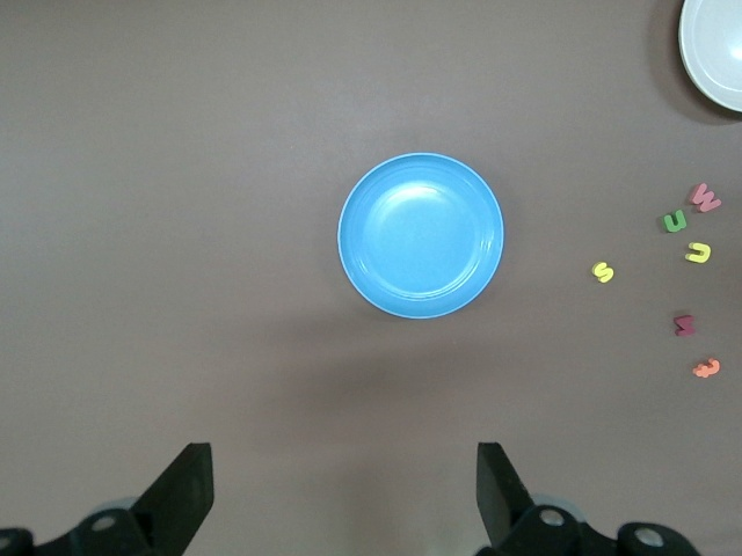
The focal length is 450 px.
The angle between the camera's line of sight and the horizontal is 81 deg.
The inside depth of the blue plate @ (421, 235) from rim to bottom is 21 mm.
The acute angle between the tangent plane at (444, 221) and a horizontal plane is 2 deg.
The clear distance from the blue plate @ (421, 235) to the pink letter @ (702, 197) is 233 mm.
